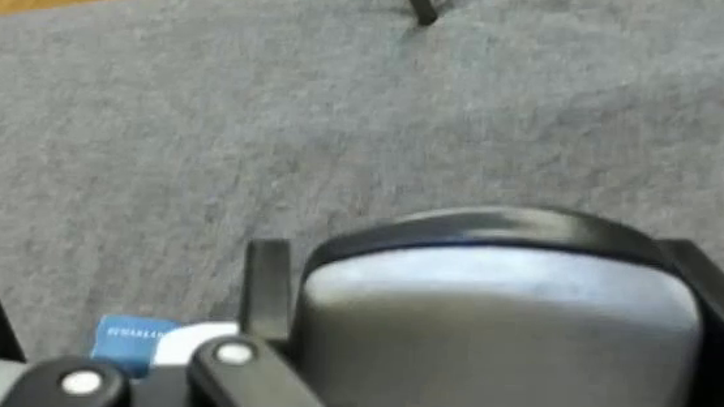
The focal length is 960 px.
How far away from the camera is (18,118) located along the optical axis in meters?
1.137

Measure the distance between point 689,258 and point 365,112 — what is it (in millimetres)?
787

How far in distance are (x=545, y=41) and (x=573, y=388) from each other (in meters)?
0.807

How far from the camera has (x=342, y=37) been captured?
1035mm

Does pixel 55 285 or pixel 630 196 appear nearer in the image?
pixel 630 196

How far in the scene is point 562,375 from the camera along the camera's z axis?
0.148 m

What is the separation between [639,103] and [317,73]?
341 mm

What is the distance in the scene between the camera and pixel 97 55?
117.9 centimetres

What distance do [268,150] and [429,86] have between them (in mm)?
169

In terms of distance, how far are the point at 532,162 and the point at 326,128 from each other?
21.7cm

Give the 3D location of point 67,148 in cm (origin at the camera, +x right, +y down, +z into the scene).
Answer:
(-33.4, -6.3, 106.2)

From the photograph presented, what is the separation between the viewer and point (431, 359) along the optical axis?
14.9cm

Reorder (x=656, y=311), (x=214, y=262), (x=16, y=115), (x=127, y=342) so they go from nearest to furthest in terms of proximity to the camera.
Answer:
(x=656, y=311), (x=127, y=342), (x=214, y=262), (x=16, y=115)

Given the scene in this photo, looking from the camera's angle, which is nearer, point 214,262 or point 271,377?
point 271,377

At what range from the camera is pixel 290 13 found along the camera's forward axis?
1099mm

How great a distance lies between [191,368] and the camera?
0.394 feet

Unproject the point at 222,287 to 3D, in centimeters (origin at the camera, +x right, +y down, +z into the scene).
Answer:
(-12.5, 7.5, 84.9)

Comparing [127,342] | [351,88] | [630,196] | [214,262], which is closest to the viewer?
[127,342]

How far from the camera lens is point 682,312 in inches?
5.72

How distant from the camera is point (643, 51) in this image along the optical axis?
86.6 cm

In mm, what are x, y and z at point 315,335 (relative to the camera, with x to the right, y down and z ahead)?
(-8, 21, 150)

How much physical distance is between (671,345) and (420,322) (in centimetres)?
3.7
